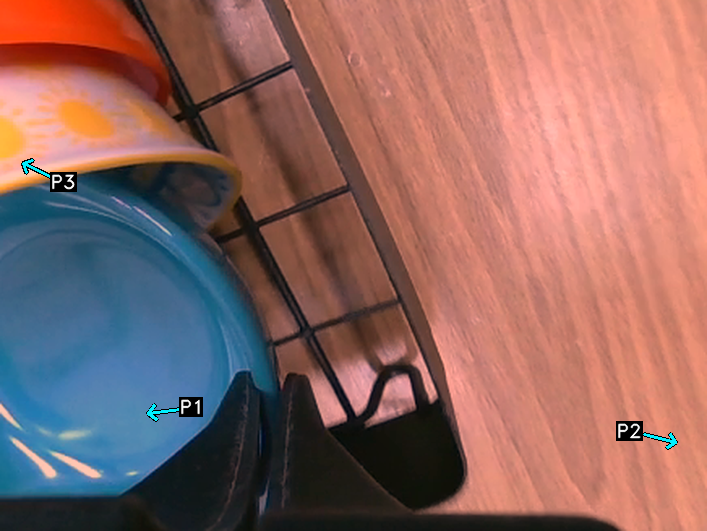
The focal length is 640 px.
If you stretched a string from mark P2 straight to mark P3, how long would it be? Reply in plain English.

That's roughly 22.3 centimeters.

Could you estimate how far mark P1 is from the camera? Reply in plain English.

Roughly 16.0 centimeters.

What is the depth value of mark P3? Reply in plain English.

It's roughly 9.4 centimeters from the lens.

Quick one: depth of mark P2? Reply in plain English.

The depth is 22.6 centimeters.

